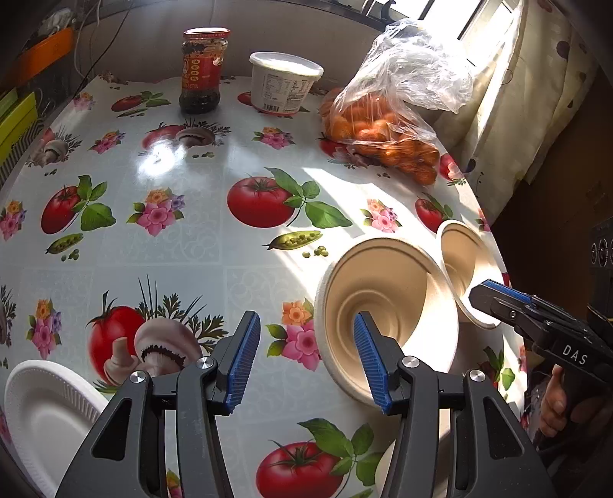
From the viewpoint of this photo, the surface at (262, 270) is 8 in away.
The depth at the surface at (205, 186) is 9 in.
The surface at (262, 270) and the surface at (187, 159) are 6 in apart.
From the lens, the surface at (293, 169) is about 11 in away.
In this image, the depth of the surface at (375, 200) is roughly 11 in.
The estimated depth of the surface at (177, 126) from the camera is 10 in.
Looking through the camera, the surface at (492, 357) is about 9 in away.
